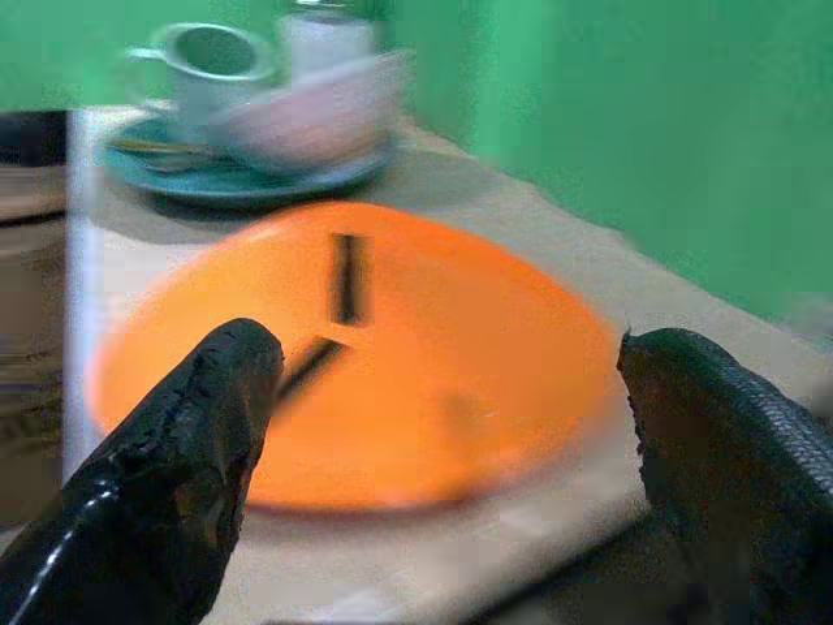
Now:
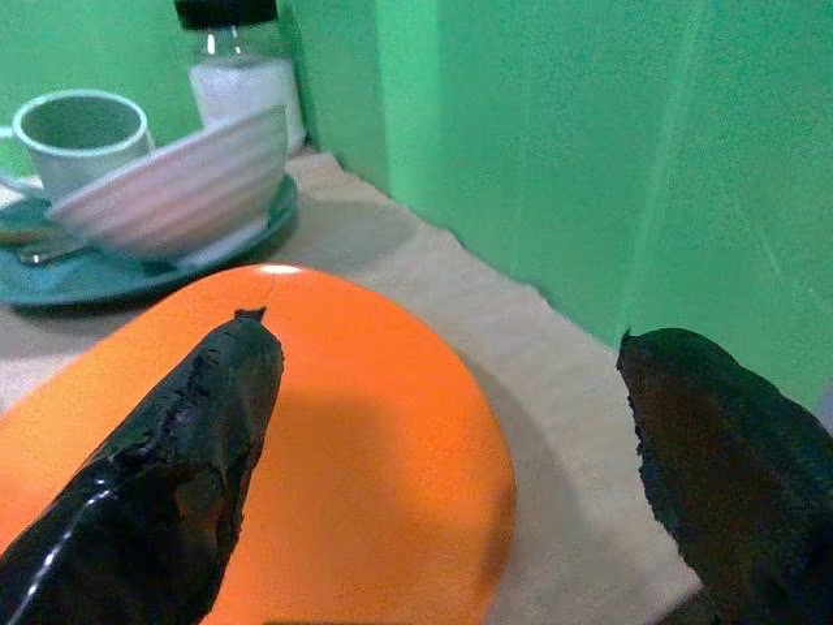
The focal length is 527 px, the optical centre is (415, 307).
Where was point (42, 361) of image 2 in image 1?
[193, 244]
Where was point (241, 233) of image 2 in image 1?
[359, 161]
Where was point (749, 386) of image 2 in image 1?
on the gripper
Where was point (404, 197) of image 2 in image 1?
[481, 155]
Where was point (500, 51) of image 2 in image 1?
[610, 29]
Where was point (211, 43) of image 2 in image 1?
out of view
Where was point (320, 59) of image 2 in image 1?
[410, 27]
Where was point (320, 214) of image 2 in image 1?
[405, 162]
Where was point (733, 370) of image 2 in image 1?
on the gripper
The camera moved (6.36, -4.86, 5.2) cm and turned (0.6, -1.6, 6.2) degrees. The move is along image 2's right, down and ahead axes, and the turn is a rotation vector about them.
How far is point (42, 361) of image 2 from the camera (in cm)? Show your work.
Same point in image 1: (193, 244)
Lens distortion: small
Without the rotation = (193, 244) rotated by (-0.6, 1.6, -6.2) degrees = (205, 274)
Disparity in x = 205 − 42 = 163 px
Pixels from centre = 205 − 415 = -210 px
Depth = (focal length × move right − pixels from centre × move ahead) / disparity = (527 × 6.36 − (-210) × 5.2) / 163 = (3351.72 − (-1092)) / 163 = 4443.72 / 163 = 27.3 cm
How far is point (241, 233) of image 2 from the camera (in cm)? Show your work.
Same point in image 1: (359, 161)
Lens distortion: small
Without the rotation = (359, 161) rotated by (-0.6, 1.6, -6.2) degrees = (359, 173)
Disparity in x = 359 − 241 = 118 px
Pixels from centre = 359 − 415 = -56 px
Depth = (focal length × move right − pixels from centre × move ahead) / disparity = (527 × 6.36 − (-56) × 5.2) / 118 = (3351.72 − (-291.2)) / 118 = 3642.92 / 118 = 30.9 cm
